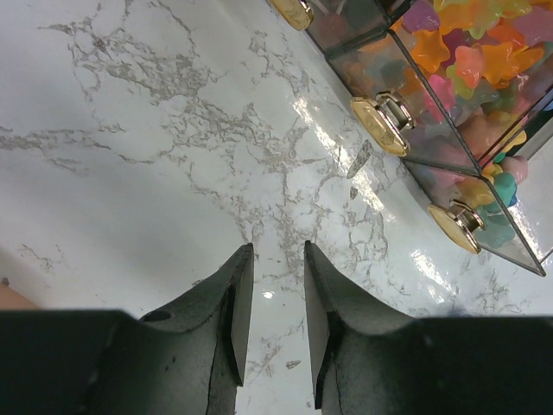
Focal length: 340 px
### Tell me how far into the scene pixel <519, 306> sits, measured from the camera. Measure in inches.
Somewhere near 11.2 in.

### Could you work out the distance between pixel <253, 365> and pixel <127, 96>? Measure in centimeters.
Around 18.4 cm.

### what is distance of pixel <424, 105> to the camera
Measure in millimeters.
I'd estimate 154 mm.

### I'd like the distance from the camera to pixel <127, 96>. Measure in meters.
Estimated at 0.171 m.

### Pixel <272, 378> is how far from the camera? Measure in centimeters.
It's about 23.7 cm away.

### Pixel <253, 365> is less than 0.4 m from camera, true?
yes

